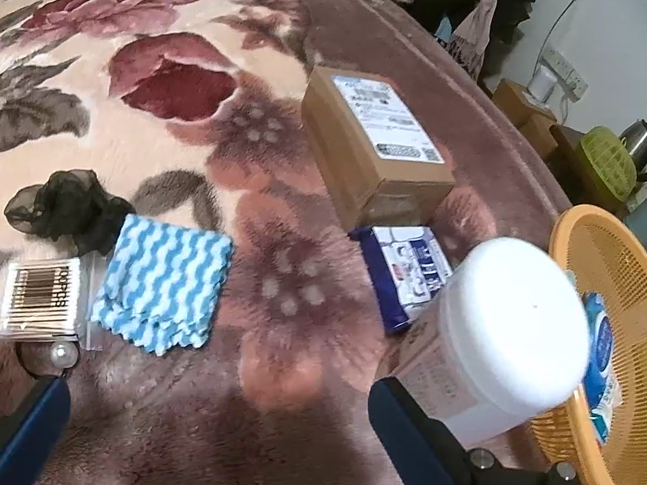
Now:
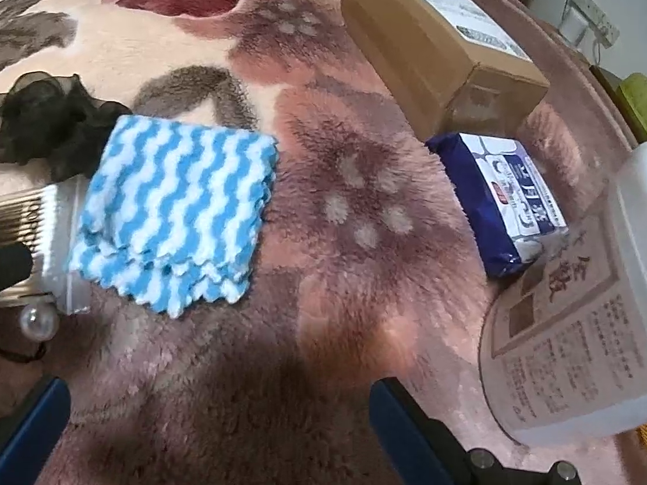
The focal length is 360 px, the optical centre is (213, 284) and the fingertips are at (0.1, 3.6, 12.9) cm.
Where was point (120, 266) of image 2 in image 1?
[126, 320]
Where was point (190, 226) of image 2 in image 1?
[172, 298]
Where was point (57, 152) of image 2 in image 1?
[81, 236]
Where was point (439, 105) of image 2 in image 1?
[357, 207]
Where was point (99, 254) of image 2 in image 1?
[112, 312]
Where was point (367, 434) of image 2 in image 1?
[284, 436]
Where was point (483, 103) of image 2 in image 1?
[393, 203]
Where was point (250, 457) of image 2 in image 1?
[205, 448]
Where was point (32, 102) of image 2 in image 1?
[65, 198]
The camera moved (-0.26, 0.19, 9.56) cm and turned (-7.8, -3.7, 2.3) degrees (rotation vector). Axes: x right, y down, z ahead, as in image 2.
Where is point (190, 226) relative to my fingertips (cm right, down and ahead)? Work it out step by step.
Match in image 1: (172, 298)
Lens distortion: small
Without the rotation = (172, 298) rotated by (7.8, 3.7, -2.3) degrees = (195, 250)
Disparity in y = 250 - 226 = 24 px
Pixels from centre = 250 - 284 = -34 px
Depth = (focal length × move down - pixels from centre × move ahead) / disparity = (360 × 0.19 - (-34) × 9.56) / 24 = (68.4 - (-325.04)) / 24 = 393.44 / 24 = 16.4 cm
Right of the camera = (x - centre x) × depth / focal length = (190 - 213) × 16.4 / 360 = -1.0 cm
Down from the camera = (y - centre y) × depth / focal length = (226 - 284) × 16.4 / 360 = -2.6 cm
From the fingertips = (right, down, depth) - fingertips = (-1.0, -2.6, 16.4) - (0.1, 3.6, 12.9) = (-1.1, -6.2, 3.5) cm
Between the fingers? no
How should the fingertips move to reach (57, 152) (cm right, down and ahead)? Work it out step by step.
Match in image 1: (81, 236)
Lens distortion: too large to triangulate
Depth ≈ 17.7 cm
Right of the camera ≈ -8.7 cm
Down from the camera ≈ -7.3 cm
From the fingertips = (right, down, depth) - fingertips = (-8.7, -7.3, 17.7) - (0.1, 3.6, 12.9) = (-8.8, -10.9, 4.8) cm
Between the fingers? no
